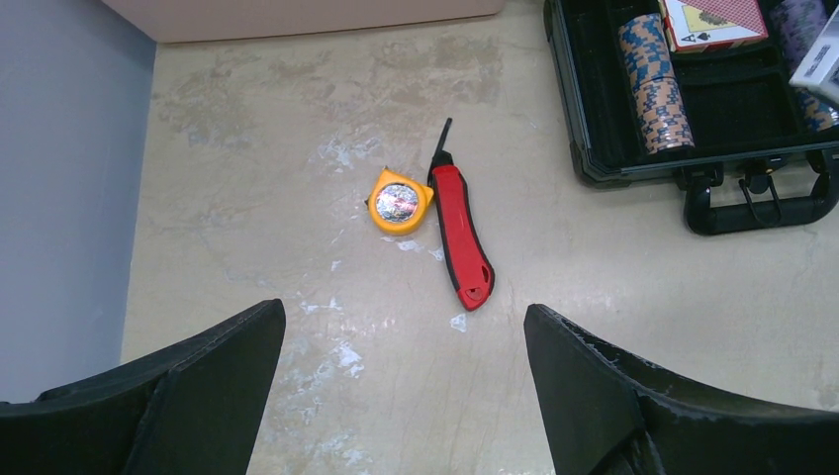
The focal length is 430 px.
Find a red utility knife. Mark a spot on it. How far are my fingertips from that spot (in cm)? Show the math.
Where the fingertips would meet: pixel (403, 310), depth ≈ 14.8 cm
Red utility knife: pixel (470, 271), depth ≈ 39.5 cm
Forward = object depth − fingertip depth = 39.5 − 14.8 = 24.7 cm
Right of the fingertips ≈ 5.0 cm
Down from the fingertips ≈ 0.5 cm
Total distance = √(forward² + right² + down²) = √(24.7² + 5.0² + 0.5²) = 25.2 cm
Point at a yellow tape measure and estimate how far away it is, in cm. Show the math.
Position in the image: (400, 197)
Opposite edges: (384, 231), (410, 179)
Size in pixels = √((410 − 384)² + (231 − 179)²) = 58 px
Actual size ≈ 5.7 cm
Distance = focal length × actual size / size in pixels = 430 × 5.7 / 58 = 42.3 cm
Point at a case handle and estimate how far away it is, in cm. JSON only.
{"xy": [793, 212], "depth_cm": 38.6}
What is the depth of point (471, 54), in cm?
46.2
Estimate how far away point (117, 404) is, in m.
0.067
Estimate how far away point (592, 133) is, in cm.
39.8
